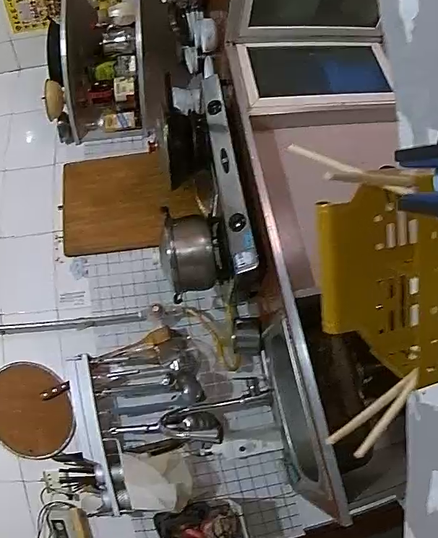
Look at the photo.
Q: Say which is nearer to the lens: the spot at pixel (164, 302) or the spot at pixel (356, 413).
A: spot at pixel (356, 413)
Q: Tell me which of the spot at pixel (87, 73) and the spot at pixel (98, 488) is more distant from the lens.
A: spot at pixel (87, 73)
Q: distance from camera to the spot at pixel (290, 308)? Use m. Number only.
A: 1.1
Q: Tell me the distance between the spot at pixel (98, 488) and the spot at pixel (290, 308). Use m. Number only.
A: 1.0
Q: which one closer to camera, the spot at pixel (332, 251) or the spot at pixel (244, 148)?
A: spot at pixel (332, 251)
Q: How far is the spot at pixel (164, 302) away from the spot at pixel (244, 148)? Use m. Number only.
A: 0.7
